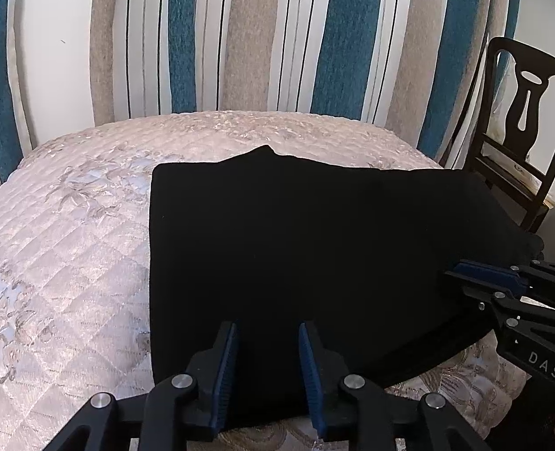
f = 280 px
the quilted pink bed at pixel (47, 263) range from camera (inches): 6
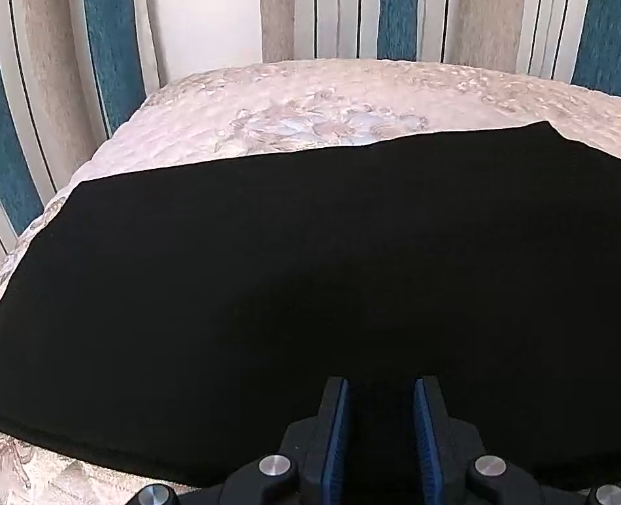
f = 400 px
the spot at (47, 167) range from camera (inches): 26
